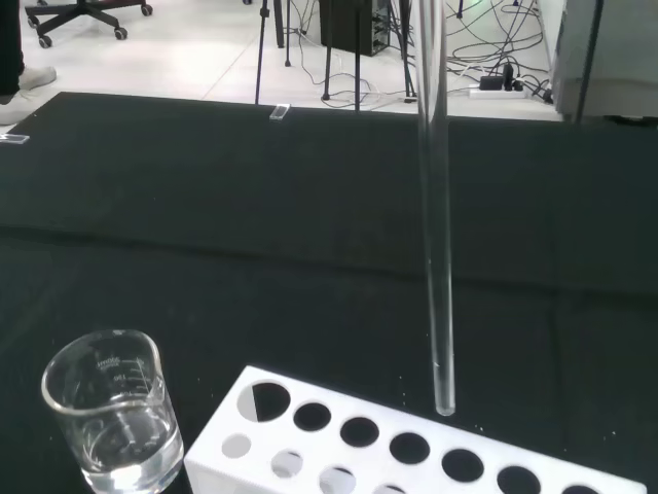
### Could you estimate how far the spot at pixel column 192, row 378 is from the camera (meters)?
0.502 meters

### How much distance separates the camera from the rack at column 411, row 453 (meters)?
0.353 meters

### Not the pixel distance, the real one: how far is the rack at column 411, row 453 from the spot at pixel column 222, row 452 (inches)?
4.1 inches

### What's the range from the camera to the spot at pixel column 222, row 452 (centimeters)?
34.3 centimeters

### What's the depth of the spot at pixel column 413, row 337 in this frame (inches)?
20.7 inches

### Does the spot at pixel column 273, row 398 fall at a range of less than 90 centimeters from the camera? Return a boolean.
True

